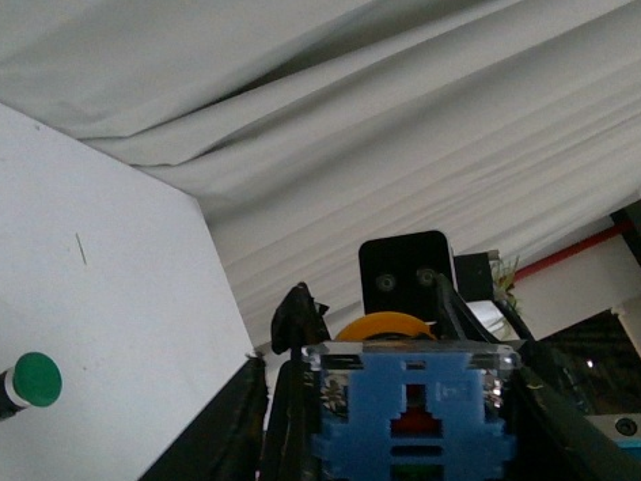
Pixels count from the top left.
How far away from the viewer does pixel (211, 292) sit (centimeters)? Reply in plain English.
=> It's roughly 88.7 cm from the lens.
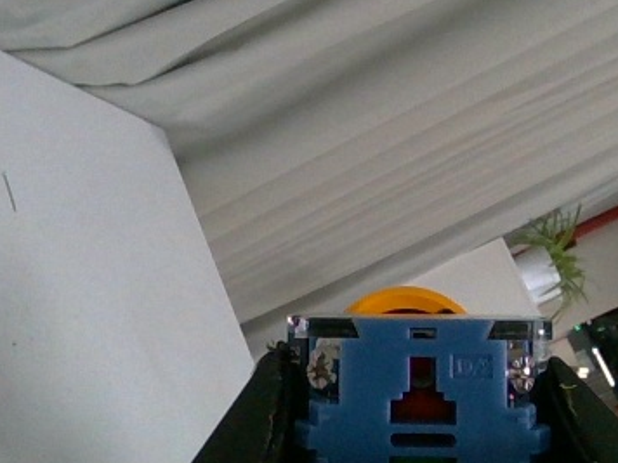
How far away from the viewer does pixel (351, 127) sit (centimeters)? Reply in plain English.
=> It's roughly 102.3 cm from the lens.
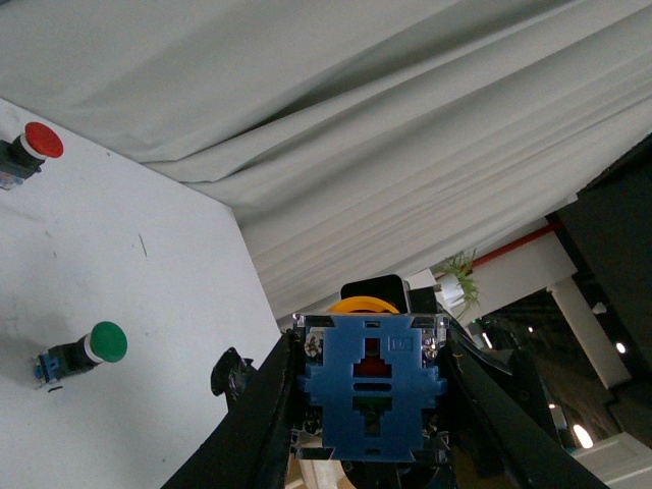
How far away from the viewer does pixel (223, 252) sit (centimeters)? Reply in plain English.
=> It's roughly 84.8 cm from the lens.
